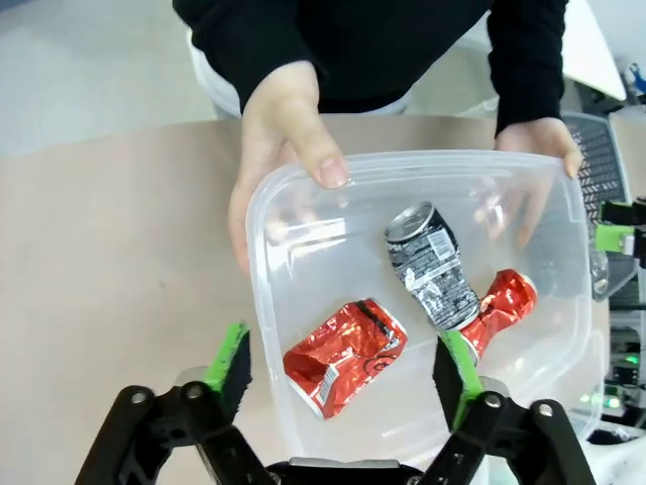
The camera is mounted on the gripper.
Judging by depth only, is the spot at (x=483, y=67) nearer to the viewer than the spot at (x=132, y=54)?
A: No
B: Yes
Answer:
A: No
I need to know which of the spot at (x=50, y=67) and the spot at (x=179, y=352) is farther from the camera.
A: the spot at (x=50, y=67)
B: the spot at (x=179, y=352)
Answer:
A: the spot at (x=50, y=67)
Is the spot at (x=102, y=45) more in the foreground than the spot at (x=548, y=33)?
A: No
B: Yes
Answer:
A: No
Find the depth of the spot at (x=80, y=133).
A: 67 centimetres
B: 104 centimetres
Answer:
B: 104 centimetres
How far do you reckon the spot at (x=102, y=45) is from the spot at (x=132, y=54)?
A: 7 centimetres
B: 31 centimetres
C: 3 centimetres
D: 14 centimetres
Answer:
D: 14 centimetres
